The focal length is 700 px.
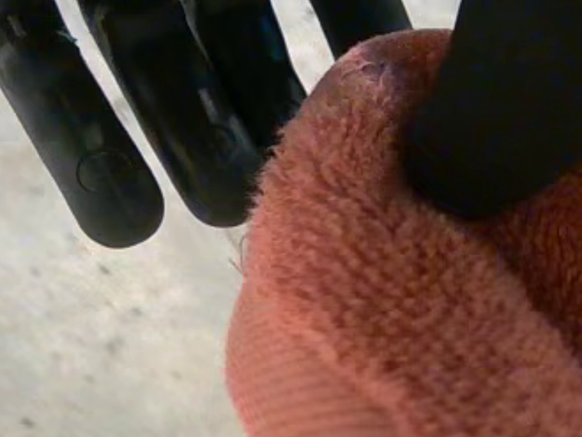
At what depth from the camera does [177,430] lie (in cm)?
64.6

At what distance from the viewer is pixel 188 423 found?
2.133 feet

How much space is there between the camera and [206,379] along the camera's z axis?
674 mm

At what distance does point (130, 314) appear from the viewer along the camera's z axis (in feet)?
2.33

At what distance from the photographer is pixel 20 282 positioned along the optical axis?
0.72 m

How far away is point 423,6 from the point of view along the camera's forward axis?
99.0 cm

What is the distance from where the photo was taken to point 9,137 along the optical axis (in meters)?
0.83

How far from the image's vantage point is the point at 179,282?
0.73 meters

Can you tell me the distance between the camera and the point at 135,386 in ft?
2.19
